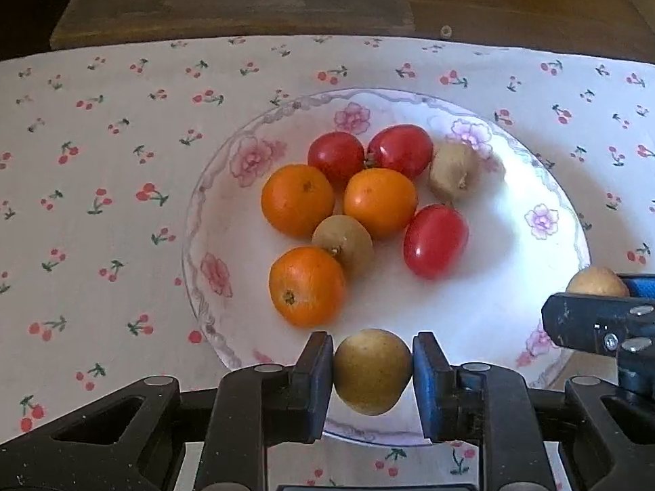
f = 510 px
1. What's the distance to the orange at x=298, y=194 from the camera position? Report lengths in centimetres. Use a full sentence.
The camera is separated from the orange at x=298, y=194 by 22.3 centimetres.
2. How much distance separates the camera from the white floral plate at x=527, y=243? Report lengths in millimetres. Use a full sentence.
From where the picture was taken, the white floral plate at x=527, y=243 is about 250 millimetres away.
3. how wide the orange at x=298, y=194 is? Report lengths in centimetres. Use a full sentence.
To fit around the orange at x=298, y=194, the fingers should spread 3.1 centimetres.
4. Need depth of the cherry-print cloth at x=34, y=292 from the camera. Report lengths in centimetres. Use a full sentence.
Measured from the camera, the cherry-print cloth at x=34, y=292 is 20.6 centimetres away.
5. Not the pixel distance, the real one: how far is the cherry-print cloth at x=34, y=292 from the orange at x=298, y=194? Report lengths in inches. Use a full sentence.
The actual distance between the cherry-print cloth at x=34, y=292 and the orange at x=298, y=194 is close to 5.6 inches.
